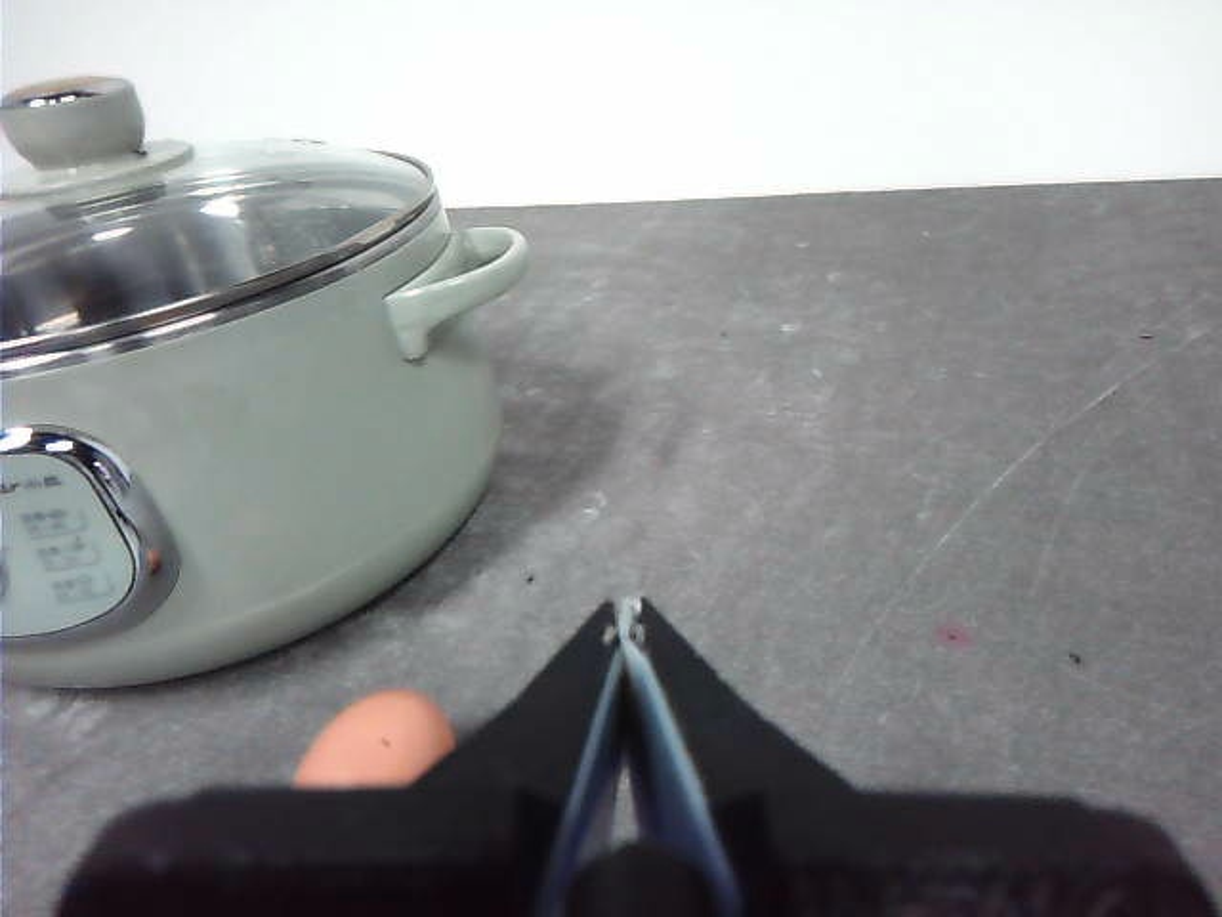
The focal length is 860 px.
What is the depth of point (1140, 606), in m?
0.296
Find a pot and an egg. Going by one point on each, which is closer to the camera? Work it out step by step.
Pot: at (231, 438), depth: about 26.7 cm
Egg: at (375, 742), depth: about 23.8 cm
Comparison: 23.8 < 26.7
Closer to the camera: egg
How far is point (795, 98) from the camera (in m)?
0.730
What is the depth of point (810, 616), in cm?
31.1
